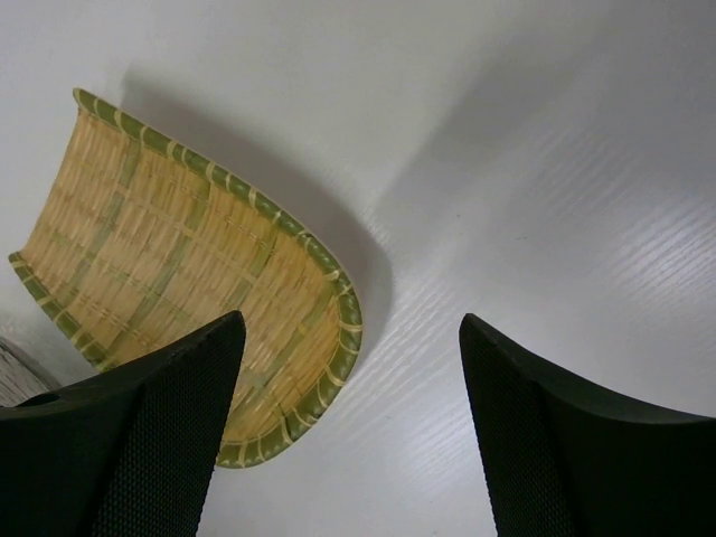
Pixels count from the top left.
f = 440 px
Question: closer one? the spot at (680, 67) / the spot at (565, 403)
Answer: the spot at (565, 403)

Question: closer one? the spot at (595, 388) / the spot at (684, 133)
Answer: the spot at (595, 388)

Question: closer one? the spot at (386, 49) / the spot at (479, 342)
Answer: the spot at (479, 342)

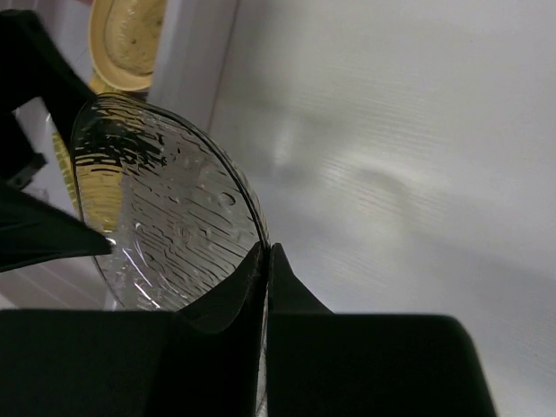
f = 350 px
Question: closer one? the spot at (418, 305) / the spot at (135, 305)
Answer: the spot at (135, 305)

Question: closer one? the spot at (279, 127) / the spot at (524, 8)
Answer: the spot at (524, 8)

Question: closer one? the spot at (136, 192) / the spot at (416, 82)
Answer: the spot at (136, 192)

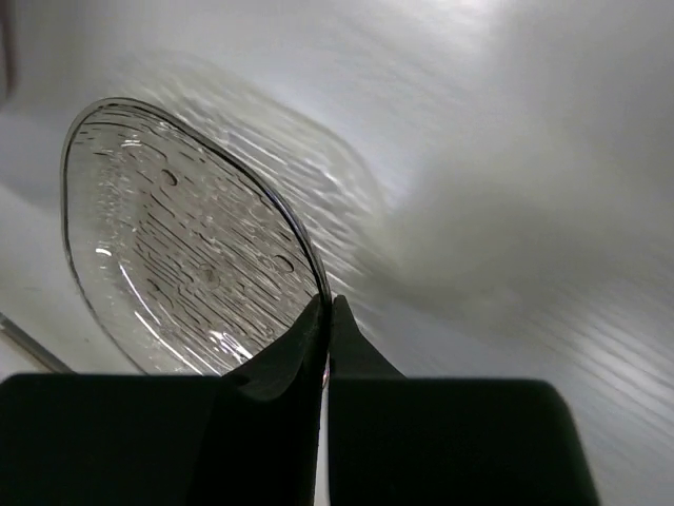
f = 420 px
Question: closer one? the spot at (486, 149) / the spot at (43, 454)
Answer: the spot at (43, 454)

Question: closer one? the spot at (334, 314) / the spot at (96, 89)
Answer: the spot at (334, 314)

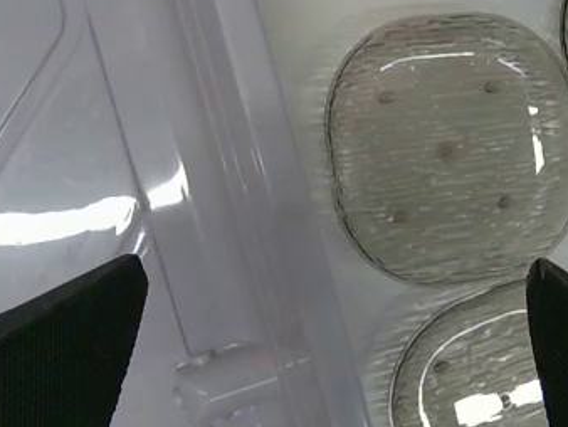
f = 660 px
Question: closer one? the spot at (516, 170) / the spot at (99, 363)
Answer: the spot at (99, 363)

